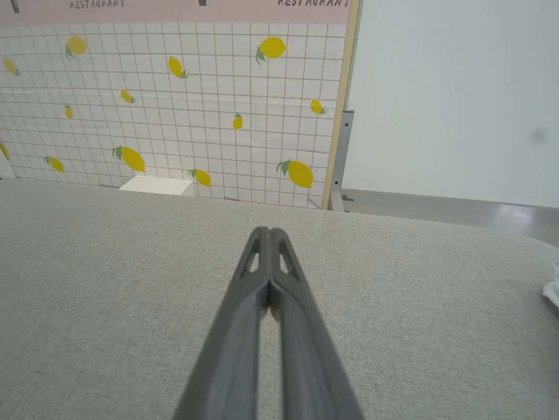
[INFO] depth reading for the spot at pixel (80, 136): 0.96 meters
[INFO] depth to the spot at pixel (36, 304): 0.25 meters
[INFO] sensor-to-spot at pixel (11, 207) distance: 0.40 meters
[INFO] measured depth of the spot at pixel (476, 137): 0.97 meters
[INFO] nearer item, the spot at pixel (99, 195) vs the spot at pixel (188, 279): the spot at pixel (188, 279)
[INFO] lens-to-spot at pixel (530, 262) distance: 0.37 meters
